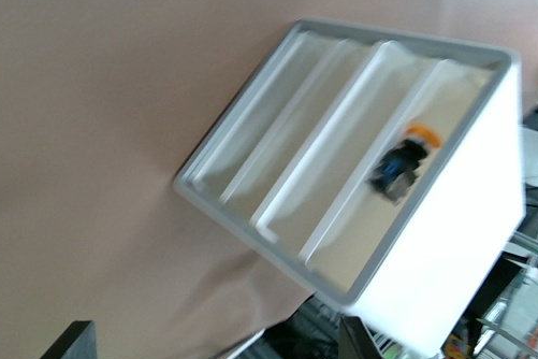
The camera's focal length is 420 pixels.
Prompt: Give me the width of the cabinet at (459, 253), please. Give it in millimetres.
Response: 281

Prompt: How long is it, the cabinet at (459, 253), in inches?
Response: 16

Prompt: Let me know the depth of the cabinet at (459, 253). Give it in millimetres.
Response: 460

